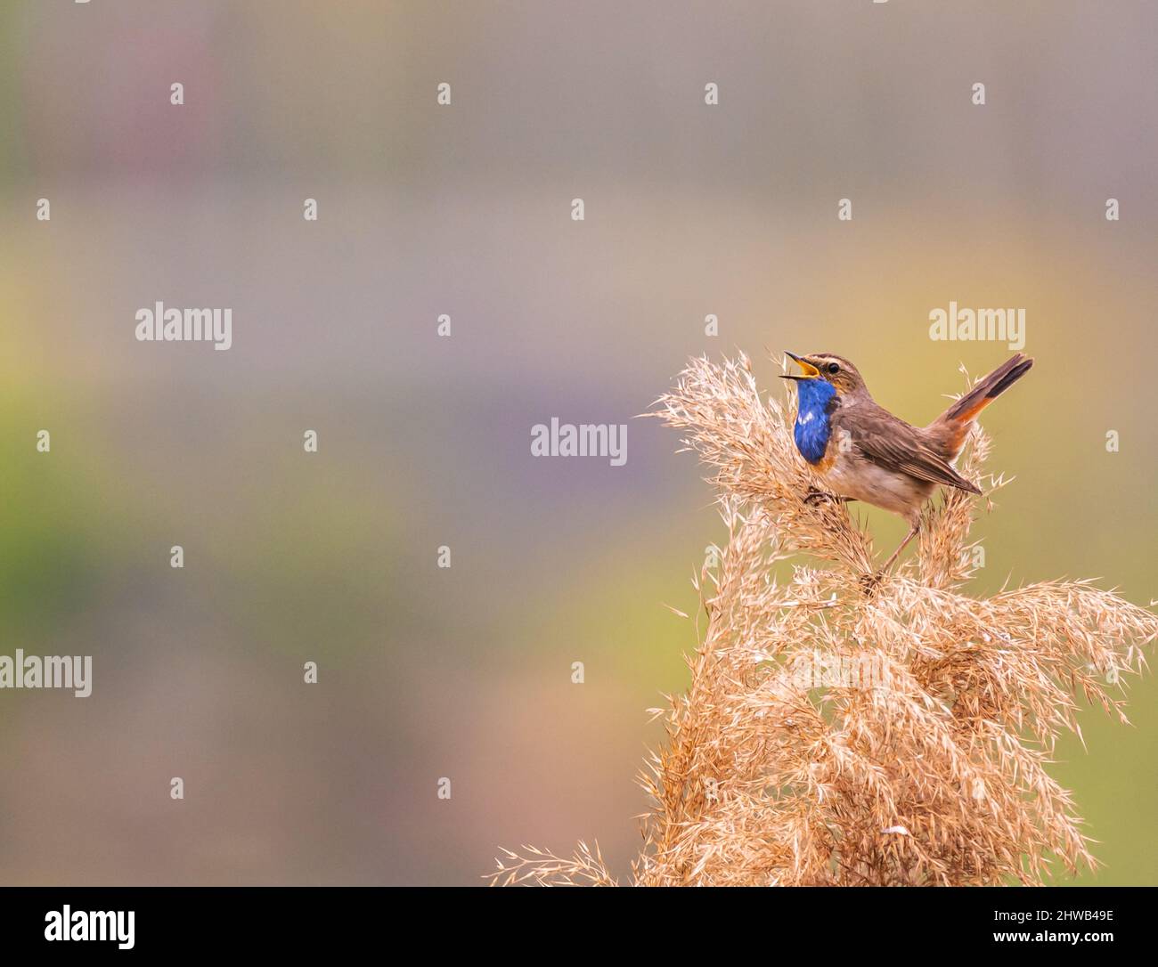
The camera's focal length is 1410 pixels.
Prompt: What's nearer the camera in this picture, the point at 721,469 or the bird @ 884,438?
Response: The point at 721,469

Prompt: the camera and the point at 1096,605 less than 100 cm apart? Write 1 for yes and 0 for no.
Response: 1

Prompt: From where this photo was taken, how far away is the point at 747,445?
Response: Approximately 59.3 cm

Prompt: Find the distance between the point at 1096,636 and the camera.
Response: Approximately 53.4 cm

